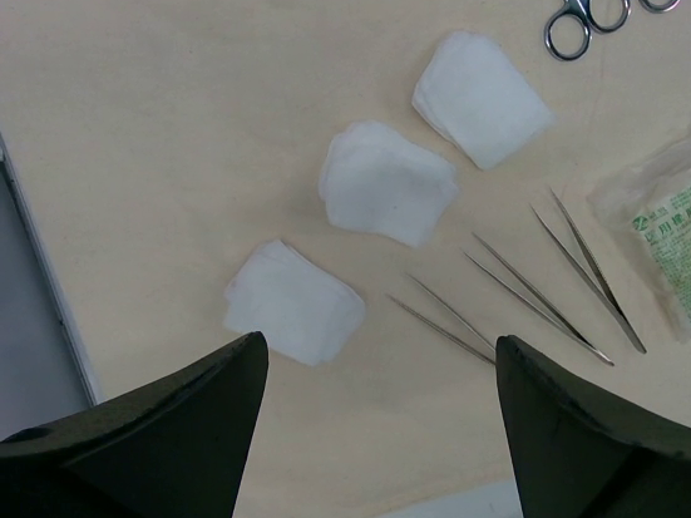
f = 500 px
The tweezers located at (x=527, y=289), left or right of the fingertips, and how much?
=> Right 8.6 cm.
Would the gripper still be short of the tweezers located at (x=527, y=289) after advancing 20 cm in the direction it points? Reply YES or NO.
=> NO.
